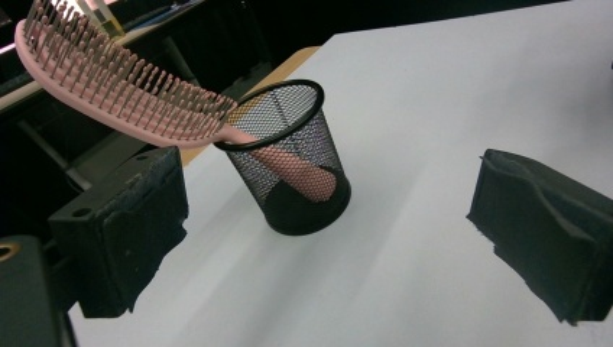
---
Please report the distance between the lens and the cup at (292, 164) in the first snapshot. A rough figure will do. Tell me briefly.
22cm from the camera.
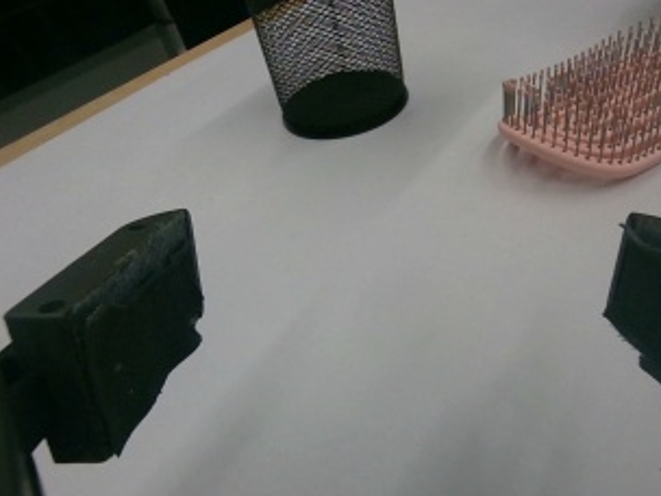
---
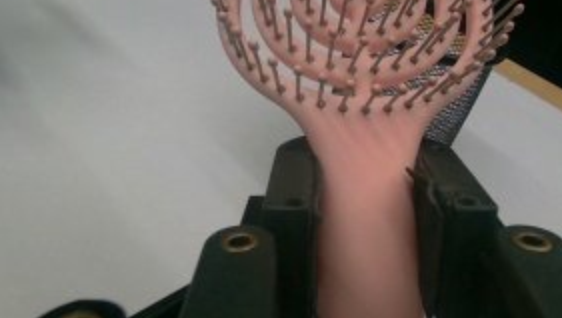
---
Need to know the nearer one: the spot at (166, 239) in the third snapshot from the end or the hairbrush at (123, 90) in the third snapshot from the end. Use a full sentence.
The spot at (166, 239) in the third snapshot from the end is closer to the camera.
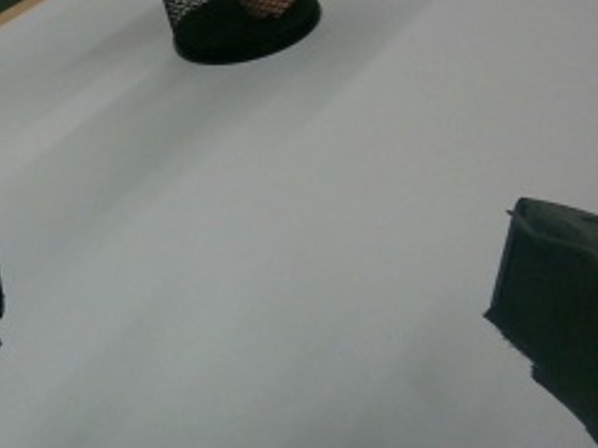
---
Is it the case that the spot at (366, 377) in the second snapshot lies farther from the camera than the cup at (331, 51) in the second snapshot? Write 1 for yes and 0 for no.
0
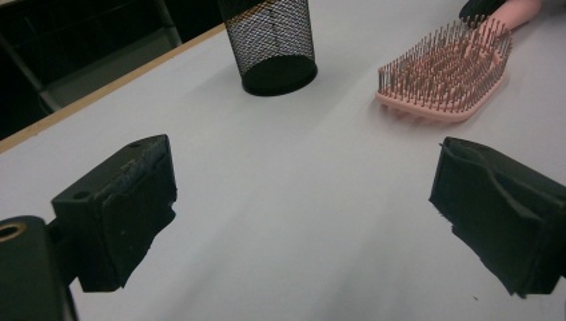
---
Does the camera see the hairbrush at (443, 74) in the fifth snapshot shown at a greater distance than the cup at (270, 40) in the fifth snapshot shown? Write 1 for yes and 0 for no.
0
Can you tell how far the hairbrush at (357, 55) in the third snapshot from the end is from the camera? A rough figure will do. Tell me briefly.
9cm or so.
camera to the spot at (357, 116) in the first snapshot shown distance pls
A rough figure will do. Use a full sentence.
The camera is 37cm from the spot at (357, 116) in the first snapshot shown.
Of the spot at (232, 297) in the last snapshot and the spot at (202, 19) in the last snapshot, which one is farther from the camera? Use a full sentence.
I'd go with the spot at (202, 19) in the last snapshot.
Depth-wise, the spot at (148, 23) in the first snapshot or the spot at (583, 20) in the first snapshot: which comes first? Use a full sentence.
The nearer one is the spot at (583, 20) in the first snapshot.
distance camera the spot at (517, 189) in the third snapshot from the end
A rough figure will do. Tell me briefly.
29cm from the camera.
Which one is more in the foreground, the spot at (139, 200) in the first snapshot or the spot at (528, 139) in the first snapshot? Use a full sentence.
The spot at (139, 200) in the first snapshot is closer to the camera.
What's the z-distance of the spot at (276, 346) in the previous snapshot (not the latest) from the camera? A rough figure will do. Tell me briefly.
Approximately 15cm.
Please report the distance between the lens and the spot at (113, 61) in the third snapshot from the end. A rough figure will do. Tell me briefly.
Estimated at 32cm.
